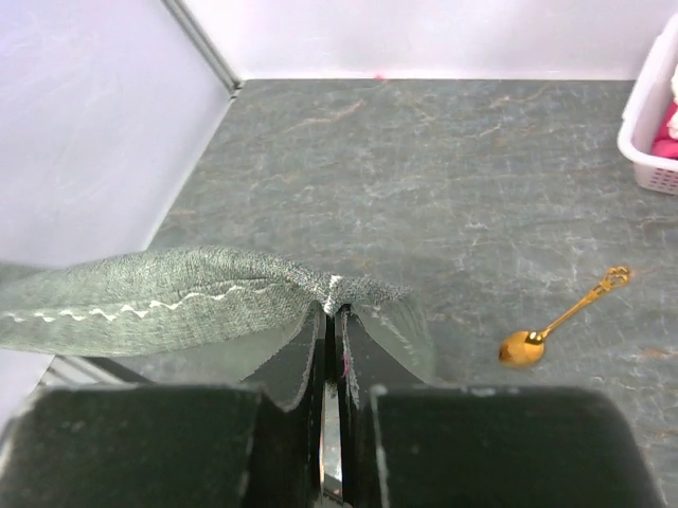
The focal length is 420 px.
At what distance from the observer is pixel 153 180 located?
93.4 centimetres

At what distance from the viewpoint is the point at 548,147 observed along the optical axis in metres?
0.640

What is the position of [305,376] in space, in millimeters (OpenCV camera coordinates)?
(-6, 24, 82)

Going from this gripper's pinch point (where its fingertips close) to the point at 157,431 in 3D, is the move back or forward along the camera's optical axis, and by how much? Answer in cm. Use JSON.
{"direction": "back", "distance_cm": 11.8}

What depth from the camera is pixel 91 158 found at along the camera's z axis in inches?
31.77

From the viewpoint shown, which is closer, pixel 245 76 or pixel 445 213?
pixel 445 213

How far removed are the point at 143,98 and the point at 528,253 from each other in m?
0.812

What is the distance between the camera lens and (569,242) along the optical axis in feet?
1.850

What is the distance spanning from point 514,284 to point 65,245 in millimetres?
809

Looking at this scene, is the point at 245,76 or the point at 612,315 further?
the point at 245,76

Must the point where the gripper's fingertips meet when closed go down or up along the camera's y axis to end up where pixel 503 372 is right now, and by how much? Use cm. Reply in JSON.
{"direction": "down", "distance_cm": 12.8}

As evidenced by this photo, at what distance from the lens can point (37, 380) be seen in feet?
2.643

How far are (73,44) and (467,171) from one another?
733 mm

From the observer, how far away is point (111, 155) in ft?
2.758

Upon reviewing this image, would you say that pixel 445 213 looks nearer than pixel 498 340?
No

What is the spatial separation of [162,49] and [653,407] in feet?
3.429

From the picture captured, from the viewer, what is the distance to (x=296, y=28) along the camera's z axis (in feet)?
2.716

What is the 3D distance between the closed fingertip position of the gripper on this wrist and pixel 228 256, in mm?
46

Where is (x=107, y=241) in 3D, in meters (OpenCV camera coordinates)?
(-0.486, -0.028, 0.870)

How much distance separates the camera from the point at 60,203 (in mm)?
775

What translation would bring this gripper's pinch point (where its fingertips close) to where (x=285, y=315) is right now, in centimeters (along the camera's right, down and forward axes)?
(-1.8, 0.3, 1.3)

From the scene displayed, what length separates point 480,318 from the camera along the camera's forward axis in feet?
1.844

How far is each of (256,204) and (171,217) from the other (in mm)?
213

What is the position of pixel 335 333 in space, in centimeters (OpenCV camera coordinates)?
(0.0, 2.1, 11.2)

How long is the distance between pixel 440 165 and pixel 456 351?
1.032 ft

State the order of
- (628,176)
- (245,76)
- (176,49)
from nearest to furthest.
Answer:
(628,176) < (176,49) < (245,76)

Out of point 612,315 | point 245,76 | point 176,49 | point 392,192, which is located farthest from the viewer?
point 245,76
